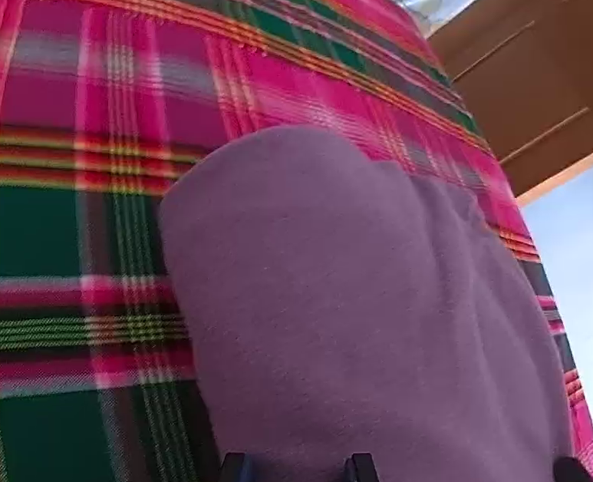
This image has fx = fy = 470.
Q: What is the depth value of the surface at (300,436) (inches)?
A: Depth: 5.1 inches.
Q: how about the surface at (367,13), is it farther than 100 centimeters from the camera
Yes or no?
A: no
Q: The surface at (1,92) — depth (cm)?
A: 17.4 centimeters.
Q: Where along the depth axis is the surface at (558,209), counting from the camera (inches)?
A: It's roughly 52.2 inches from the lens.
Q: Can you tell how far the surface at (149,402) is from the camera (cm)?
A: Approximately 14.6 centimeters.
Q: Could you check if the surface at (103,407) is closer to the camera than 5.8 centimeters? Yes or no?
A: no
